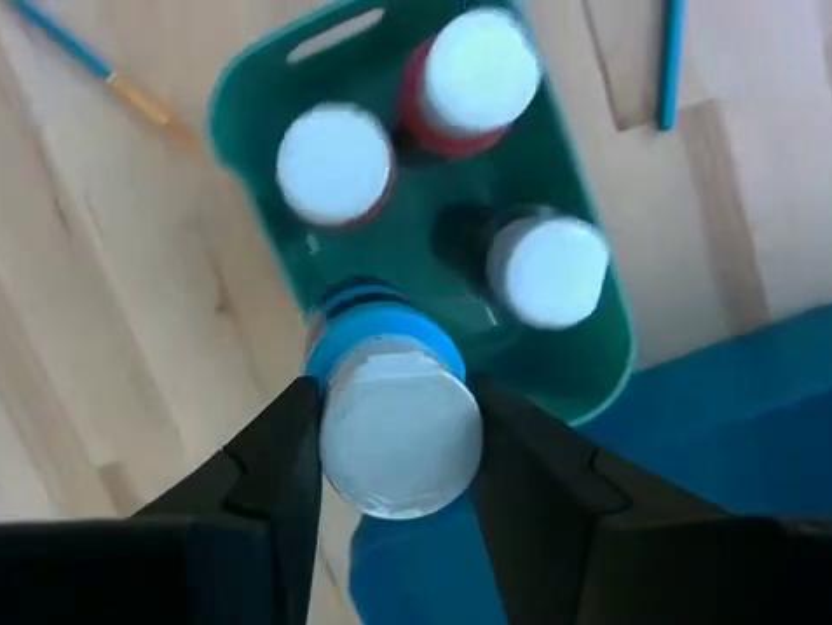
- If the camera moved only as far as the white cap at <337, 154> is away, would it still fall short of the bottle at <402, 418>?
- No.
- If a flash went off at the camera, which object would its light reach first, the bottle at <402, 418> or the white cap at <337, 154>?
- The bottle.
